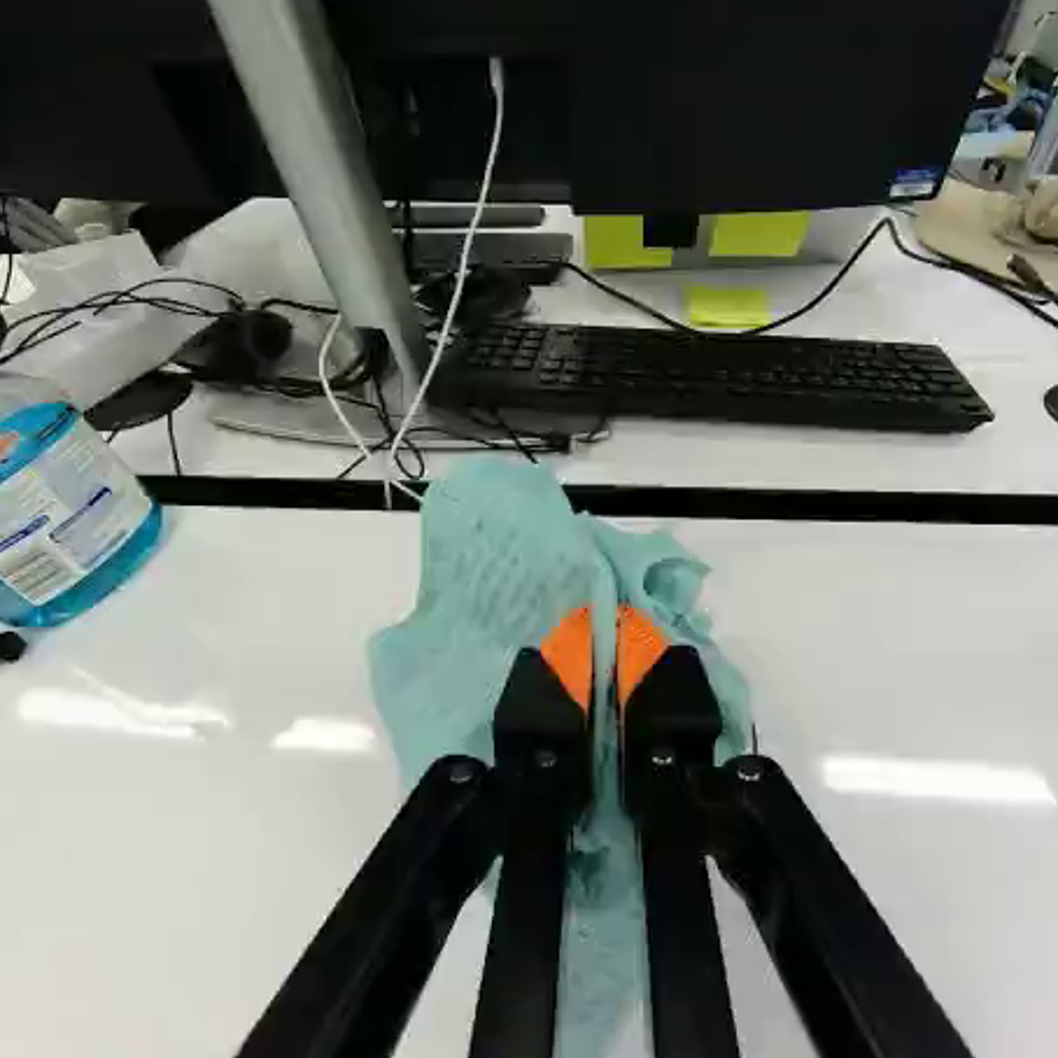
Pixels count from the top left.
When adding a border on one side to centre the keyboard at pixel (704,378), which side gets the border, right or left? Format: JSON
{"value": "right"}
If the camera pans left, does the keyboard at pixel (704,378) leave the frame later or earlier than whatever is at the centre right now? Format: JSON
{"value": "earlier"}
